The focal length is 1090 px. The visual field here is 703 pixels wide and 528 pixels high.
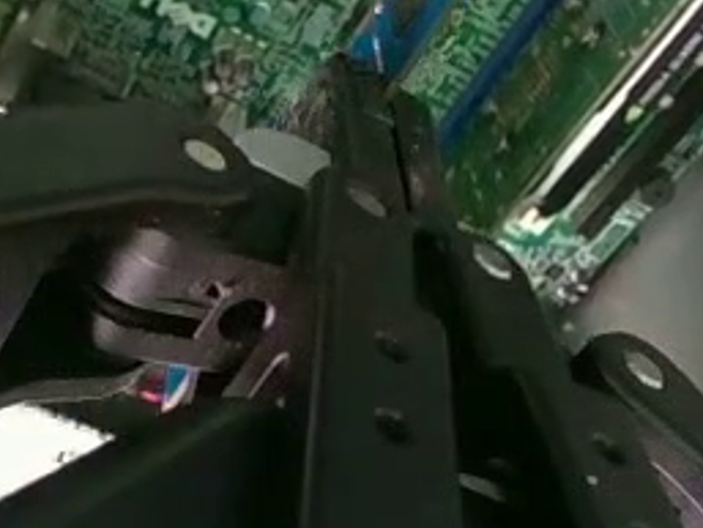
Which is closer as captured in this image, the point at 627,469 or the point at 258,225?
the point at 627,469

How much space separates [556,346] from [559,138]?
7.31 inches

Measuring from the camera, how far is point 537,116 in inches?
12.30

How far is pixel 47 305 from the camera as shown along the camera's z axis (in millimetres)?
111

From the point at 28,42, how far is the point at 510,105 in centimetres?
14.9

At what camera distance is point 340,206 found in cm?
12.0

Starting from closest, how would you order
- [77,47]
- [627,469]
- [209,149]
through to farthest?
[627,469] → [209,149] → [77,47]

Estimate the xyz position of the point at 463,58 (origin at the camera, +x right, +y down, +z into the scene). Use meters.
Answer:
(0.037, -0.068, 0.357)

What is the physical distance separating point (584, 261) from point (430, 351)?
12.36 inches

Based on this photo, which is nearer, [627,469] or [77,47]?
[627,469]

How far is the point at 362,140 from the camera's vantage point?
141mm

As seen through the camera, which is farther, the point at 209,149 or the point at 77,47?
the point at 77,47

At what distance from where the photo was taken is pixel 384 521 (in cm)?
7.8

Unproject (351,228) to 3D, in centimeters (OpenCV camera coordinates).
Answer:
(0.0, -0.4, 11.7)

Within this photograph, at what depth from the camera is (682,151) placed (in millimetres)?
379

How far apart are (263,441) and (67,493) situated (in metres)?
0.018

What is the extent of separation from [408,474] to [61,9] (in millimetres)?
293

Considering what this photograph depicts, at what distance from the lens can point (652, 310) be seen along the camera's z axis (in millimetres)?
373

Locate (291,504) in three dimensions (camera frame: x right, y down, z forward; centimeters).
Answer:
(-0.4, 1.7, 7.8)

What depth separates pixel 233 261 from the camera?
4.59 inches

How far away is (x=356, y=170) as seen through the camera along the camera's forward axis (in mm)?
132

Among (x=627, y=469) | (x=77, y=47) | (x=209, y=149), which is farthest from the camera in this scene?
(x=77, y=47)

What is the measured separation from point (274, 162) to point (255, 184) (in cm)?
1.4
